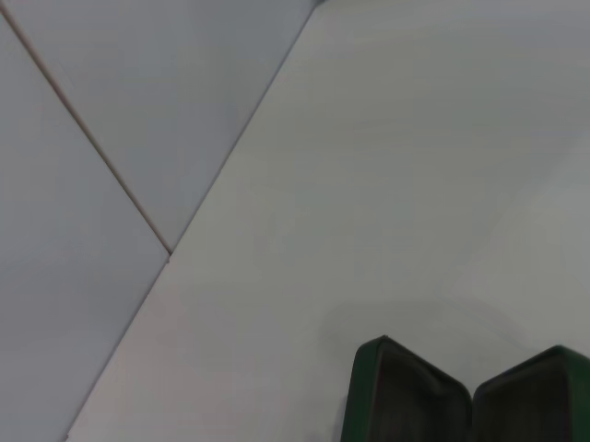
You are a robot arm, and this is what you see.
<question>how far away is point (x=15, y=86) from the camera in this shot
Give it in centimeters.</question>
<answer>30 centimetres</answer>
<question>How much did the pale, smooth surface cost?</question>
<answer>Can't tell from the photo</answer>
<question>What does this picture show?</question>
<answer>Two dark gripper fingers with green edges at the bottom, in front of a plain pale surface that meets a grey surface with a thin seam.</answer>
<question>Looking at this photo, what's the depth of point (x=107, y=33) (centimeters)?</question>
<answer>36 centimetres</answer>
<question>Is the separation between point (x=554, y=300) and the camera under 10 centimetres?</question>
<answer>no</answer>
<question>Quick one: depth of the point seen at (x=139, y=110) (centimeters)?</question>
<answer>39 centimetres</answer>
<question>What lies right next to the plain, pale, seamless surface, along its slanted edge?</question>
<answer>A grey surface with a seam</answer>
